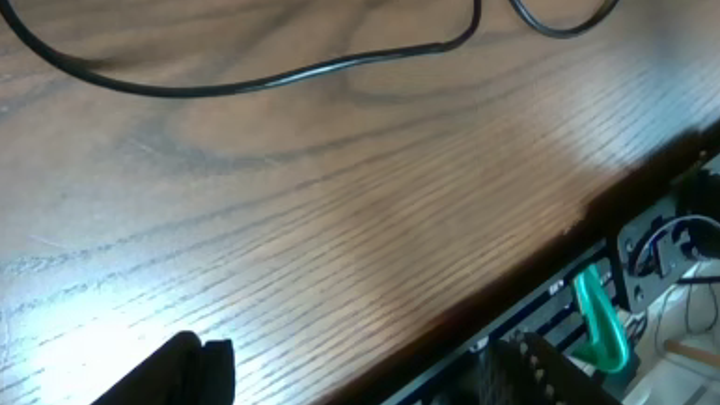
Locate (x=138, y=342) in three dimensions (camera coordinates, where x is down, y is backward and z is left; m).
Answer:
(0.061, -0.272, 0.098)

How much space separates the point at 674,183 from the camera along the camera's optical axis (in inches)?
17.44

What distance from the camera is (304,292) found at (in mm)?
315

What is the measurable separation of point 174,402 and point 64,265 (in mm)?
206

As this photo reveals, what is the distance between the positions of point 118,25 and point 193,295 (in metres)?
0.12

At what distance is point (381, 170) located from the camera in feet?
1.09

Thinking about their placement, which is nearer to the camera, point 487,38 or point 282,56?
point 282,56

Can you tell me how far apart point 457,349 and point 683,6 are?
1.102ft

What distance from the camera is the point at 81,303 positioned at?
0.26 meters

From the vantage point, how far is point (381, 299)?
0.34 m

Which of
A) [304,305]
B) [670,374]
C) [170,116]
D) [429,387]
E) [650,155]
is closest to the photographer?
[170,116]

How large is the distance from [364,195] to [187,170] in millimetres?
97

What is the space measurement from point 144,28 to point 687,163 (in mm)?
438

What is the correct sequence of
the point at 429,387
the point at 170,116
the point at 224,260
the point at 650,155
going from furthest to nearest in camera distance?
1. the point at 650,155
2. the point at 429,387
3. the point at 224,260
4. the point at 170,116

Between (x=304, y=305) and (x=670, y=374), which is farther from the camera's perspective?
(x=670, y=374)

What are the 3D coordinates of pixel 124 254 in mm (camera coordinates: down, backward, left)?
(22, -264, 102)

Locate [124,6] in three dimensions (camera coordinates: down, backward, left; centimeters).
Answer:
(-8.3, -24.9, 10.0)

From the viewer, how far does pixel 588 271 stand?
15.73 inches

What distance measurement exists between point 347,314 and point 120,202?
134 mm

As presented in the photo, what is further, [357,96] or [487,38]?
[487,38]

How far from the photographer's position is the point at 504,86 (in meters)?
0.37

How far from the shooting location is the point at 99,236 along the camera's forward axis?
10.11 inches

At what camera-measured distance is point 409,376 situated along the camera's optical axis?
1.127ft
